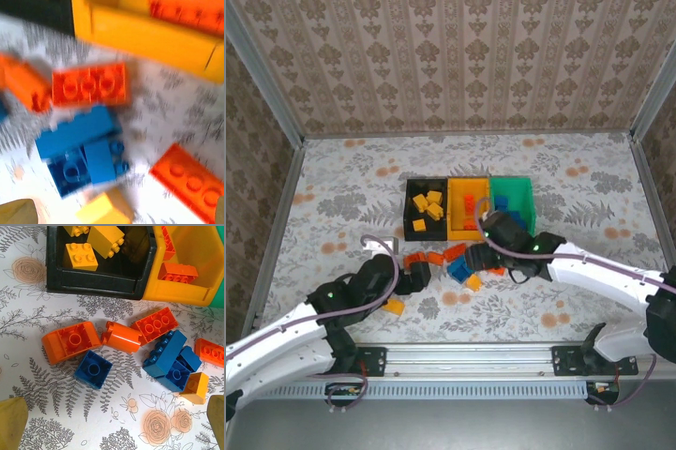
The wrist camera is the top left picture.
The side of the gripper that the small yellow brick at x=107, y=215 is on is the left.
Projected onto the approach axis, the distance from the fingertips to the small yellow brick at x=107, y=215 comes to 2.1 inches.
